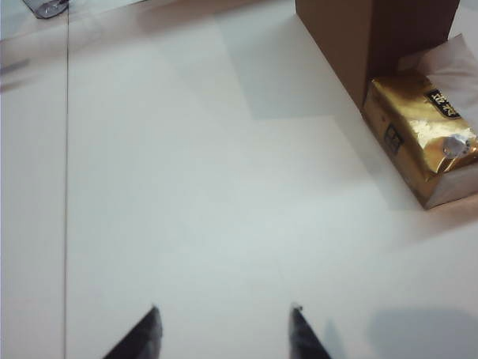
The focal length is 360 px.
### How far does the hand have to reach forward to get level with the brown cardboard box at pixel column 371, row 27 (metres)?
Still 0.298 m.

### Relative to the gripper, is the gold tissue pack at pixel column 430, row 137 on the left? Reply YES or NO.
NO

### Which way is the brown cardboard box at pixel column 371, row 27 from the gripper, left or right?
Looks like right.

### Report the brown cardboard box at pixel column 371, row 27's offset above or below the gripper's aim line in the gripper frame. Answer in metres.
The gripper should go 0.040 m up.

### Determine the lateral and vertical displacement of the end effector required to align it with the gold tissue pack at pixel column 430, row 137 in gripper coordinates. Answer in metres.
It's 0.161 m right and 0.046 m down.

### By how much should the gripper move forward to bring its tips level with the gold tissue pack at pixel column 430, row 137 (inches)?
Roughly 9.4 in.

